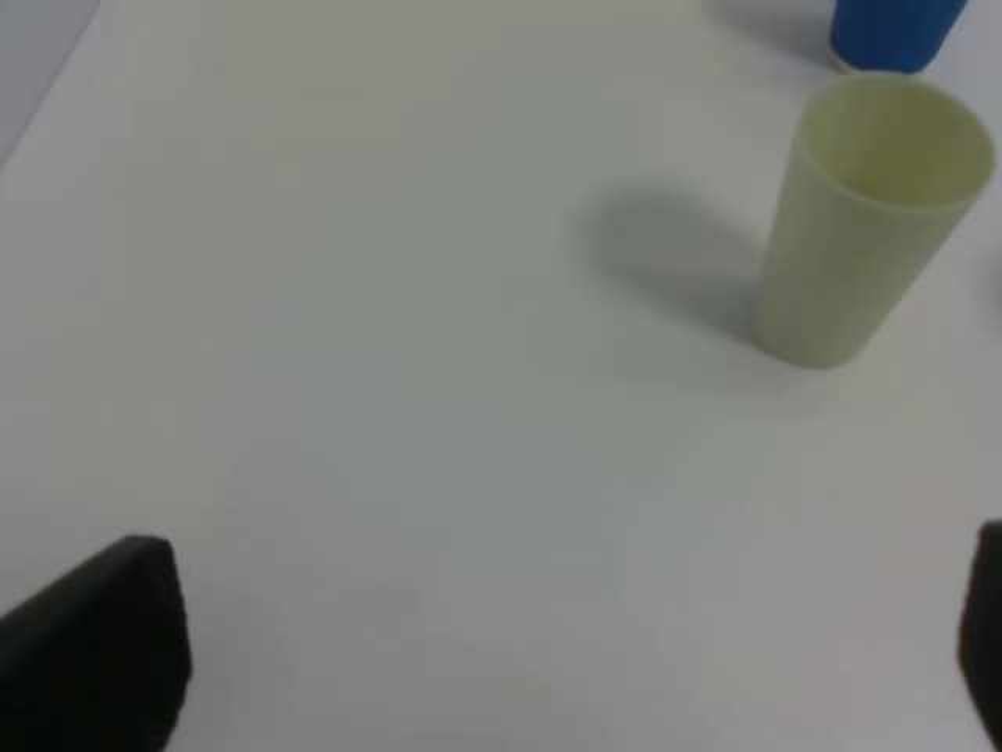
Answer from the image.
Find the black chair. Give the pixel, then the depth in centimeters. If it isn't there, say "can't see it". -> can't see it
Can you see the pale cup? Return a boolean. -> True
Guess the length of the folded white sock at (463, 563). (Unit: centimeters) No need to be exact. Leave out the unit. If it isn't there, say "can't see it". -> can't see it
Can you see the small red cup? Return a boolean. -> False
